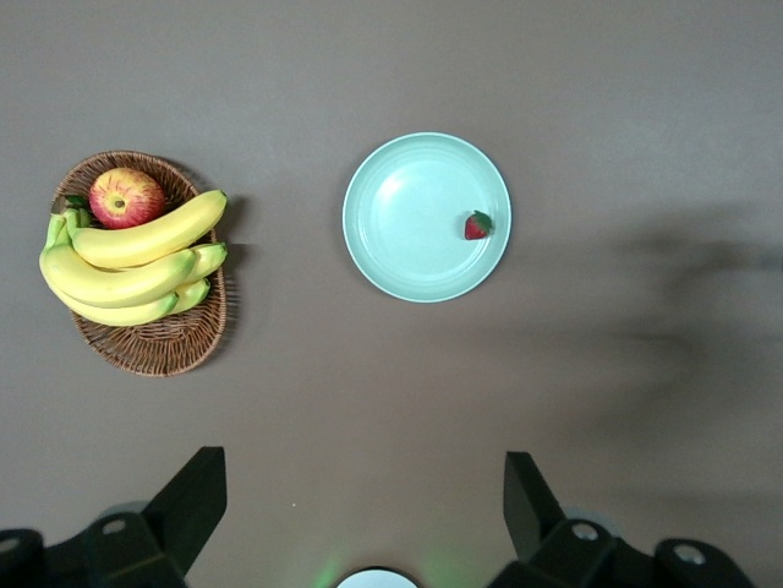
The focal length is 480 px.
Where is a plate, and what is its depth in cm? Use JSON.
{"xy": [411, 195], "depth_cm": 57.0}
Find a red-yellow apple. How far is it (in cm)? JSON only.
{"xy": [126, 199], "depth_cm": 52.2}
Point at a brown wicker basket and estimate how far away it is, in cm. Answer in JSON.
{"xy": [164, 348], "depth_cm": 62.1}
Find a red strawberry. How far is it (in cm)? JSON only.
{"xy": [480, 223], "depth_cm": 55.5}
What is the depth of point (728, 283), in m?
0.58
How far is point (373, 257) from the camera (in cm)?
58.3
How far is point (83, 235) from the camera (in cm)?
52.3
